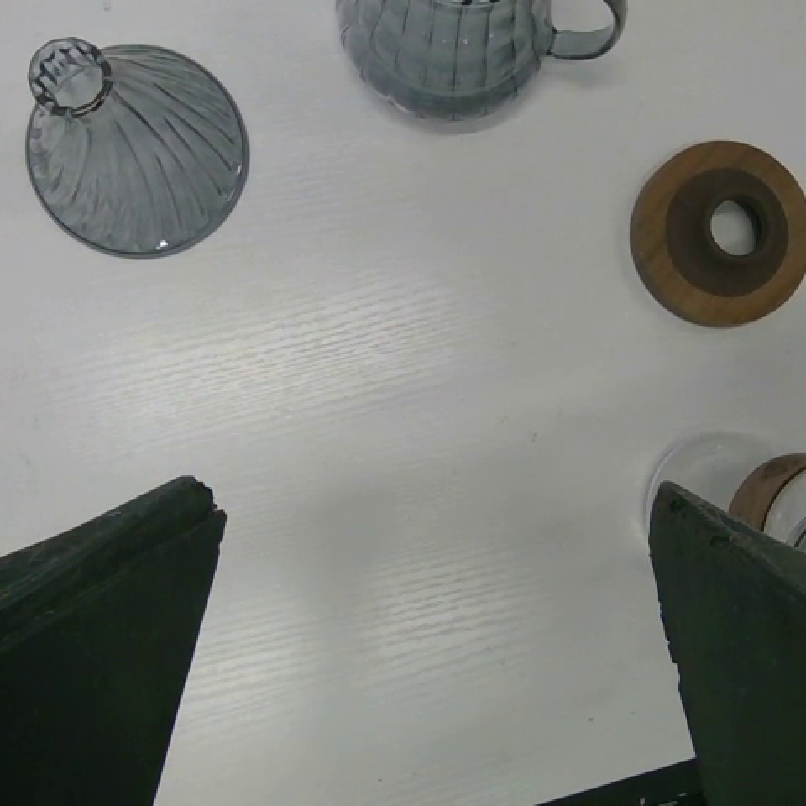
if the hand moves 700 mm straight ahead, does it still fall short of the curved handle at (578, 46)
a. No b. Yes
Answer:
a. No
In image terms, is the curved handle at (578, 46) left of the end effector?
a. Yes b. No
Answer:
b. No
